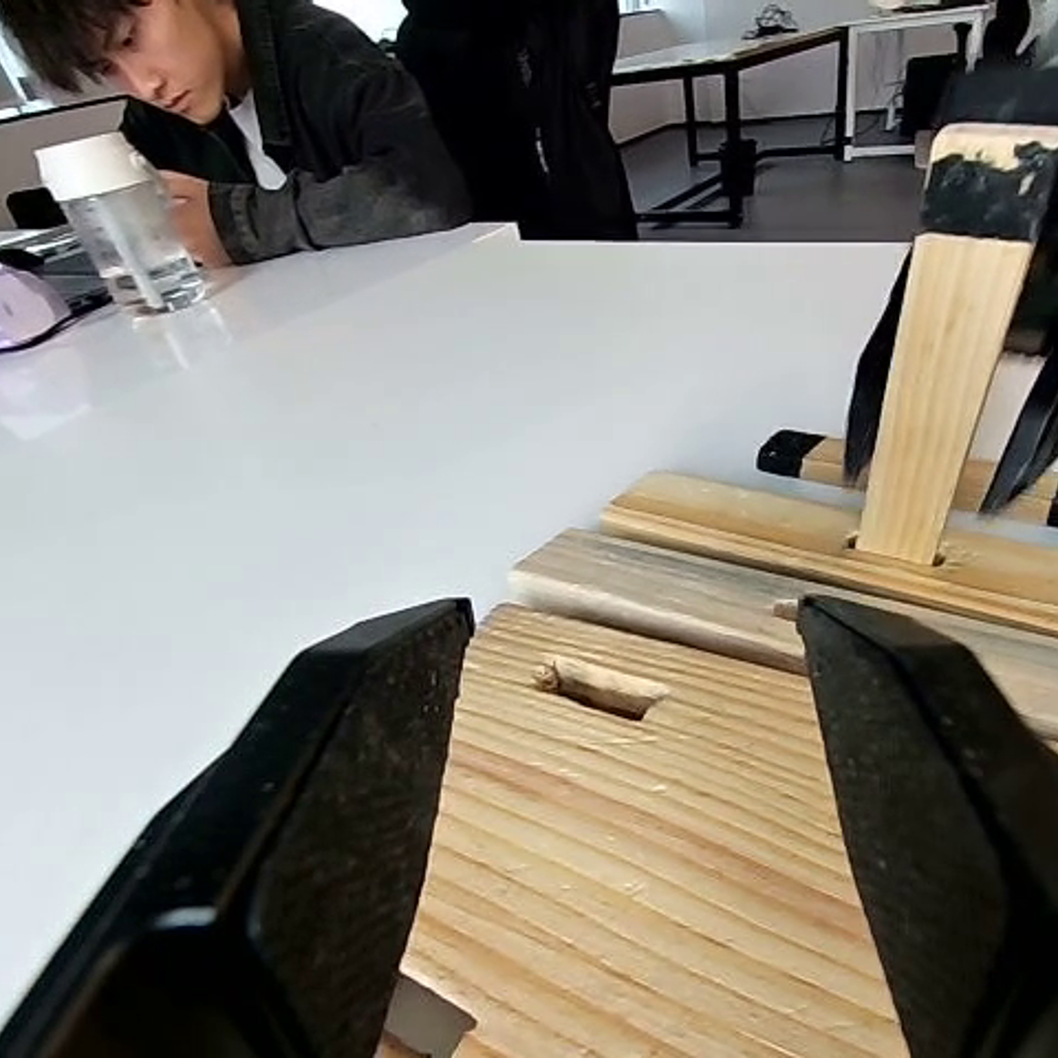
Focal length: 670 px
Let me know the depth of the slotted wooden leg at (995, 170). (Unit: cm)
15.9 cm

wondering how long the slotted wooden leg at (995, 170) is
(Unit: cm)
12.2 cm

